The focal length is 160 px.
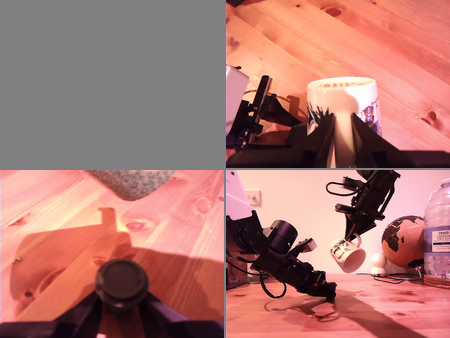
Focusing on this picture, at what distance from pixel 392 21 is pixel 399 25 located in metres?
0.019

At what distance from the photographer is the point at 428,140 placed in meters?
0.272

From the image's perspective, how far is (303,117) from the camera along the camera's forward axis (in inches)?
11.54

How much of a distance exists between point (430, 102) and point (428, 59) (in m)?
0.095

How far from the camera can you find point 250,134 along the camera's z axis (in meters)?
0.212

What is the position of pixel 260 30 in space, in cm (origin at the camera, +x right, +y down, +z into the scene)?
(-18.8, -12.6, 37.6)

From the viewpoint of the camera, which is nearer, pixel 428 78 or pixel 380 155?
pixel 380 155

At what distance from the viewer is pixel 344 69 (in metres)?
0.330

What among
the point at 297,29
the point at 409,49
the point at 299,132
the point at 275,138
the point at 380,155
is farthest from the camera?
the point at 297,29

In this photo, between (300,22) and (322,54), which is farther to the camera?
(300,22)

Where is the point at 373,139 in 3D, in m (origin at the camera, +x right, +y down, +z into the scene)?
(0.019, 0.031, 0.089)

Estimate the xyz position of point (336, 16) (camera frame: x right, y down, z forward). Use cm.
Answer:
(-0.9, -16.4, 38.7)

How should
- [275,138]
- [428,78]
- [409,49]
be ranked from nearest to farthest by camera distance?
[275,138] < [428,78] < [409,49]

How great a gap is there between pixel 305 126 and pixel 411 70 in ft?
0.760

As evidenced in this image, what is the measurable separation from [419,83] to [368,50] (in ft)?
0.404

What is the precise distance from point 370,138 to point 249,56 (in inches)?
13.71

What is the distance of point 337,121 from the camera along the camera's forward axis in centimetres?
11.7

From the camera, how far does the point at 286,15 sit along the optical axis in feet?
1.287

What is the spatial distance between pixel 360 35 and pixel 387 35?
60 mm

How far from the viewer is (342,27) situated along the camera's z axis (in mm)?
374

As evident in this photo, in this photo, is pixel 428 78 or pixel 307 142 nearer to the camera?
pixel 307 142

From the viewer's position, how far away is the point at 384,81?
0.317 metres

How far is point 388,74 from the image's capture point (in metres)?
0.323
